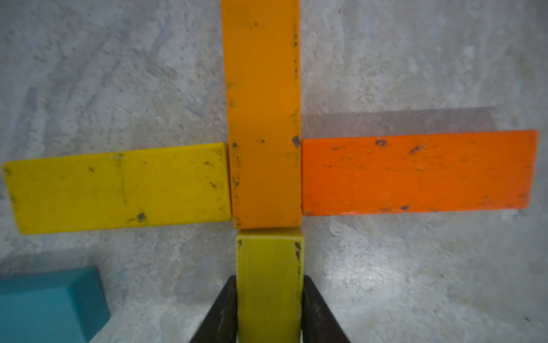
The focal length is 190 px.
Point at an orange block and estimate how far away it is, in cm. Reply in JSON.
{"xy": [415, 173], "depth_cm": 7.3}
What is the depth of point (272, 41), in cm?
6.7
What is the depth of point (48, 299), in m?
0.083
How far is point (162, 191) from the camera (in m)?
0.075
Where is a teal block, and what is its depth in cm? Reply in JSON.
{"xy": [44, 303], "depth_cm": 8.3}
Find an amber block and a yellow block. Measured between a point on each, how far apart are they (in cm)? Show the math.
Amber block: pixel (262, 112), depth ≈ 7.1 cm
Yellow block: pixel (118, 187), depth ≈ 7.5 cm
Gap across the image ≈ 6.2 cm
Depth gap = 7.5 - 7.1 = 0.4 cm
Distance = √(gap across the image² + depth gap²) = √(6.2² + 0.4²) = 6.2 cm
